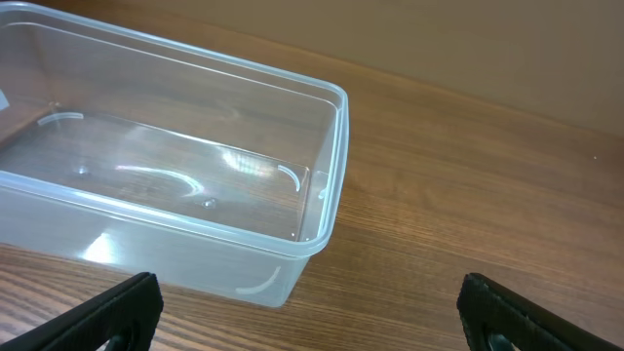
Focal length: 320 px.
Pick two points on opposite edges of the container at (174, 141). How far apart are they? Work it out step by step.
Actual size ≈ 19.8 cm
Edges: (128, 271), (183, 44)
Size in pixels = √((183 − 128)² + (271 − 44)²) = 234 px
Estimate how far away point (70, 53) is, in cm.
30.4
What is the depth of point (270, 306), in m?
0.231
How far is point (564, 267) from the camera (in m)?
0.324
